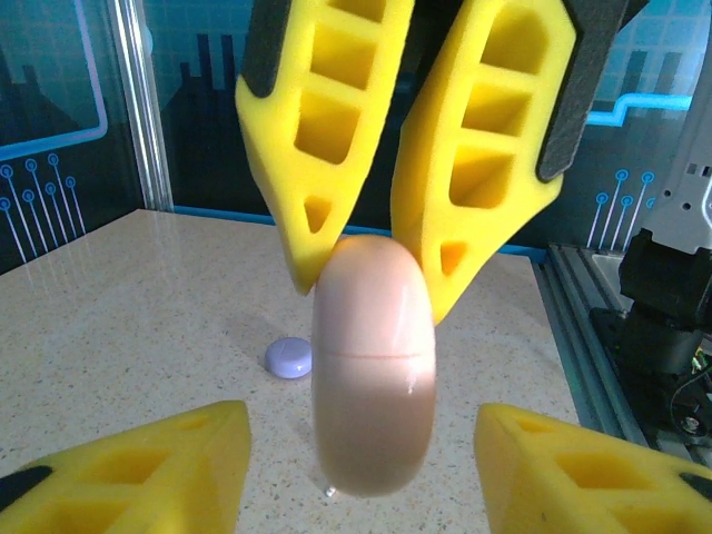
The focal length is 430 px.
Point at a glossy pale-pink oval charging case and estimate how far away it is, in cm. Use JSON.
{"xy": [373, 379], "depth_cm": 7.2}
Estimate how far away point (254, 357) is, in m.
0.438
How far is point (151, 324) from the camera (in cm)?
48.3
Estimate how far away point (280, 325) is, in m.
0.492
